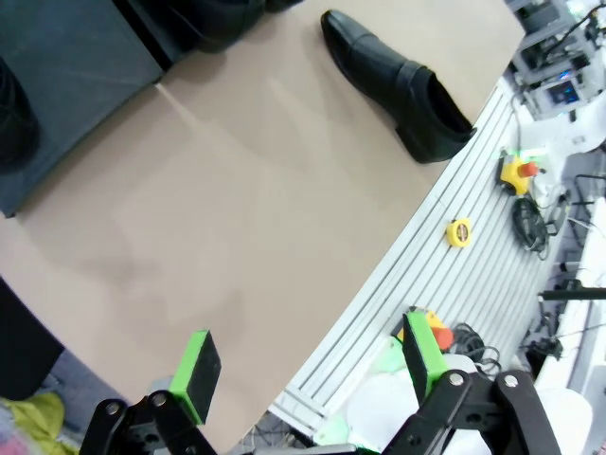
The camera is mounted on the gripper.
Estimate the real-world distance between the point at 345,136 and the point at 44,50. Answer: 14.9 inches
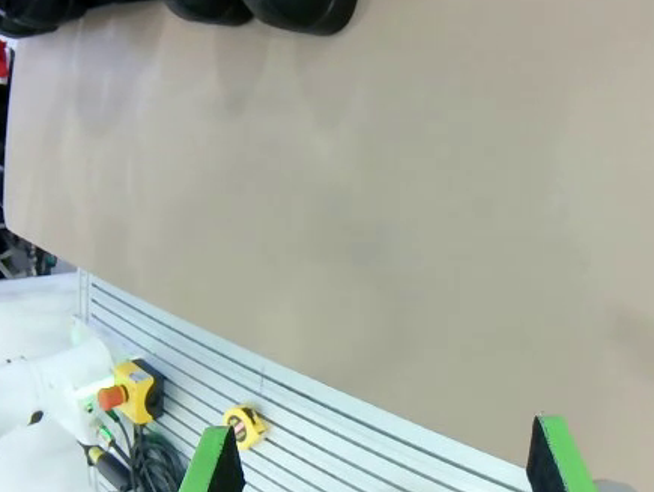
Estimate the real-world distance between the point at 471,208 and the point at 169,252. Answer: 13.7 inches
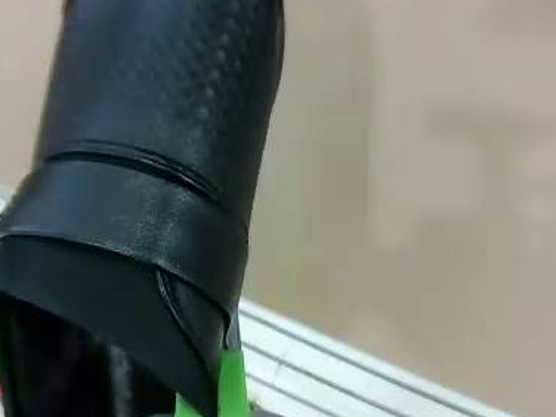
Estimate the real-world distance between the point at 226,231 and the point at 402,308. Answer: 8.9 inches
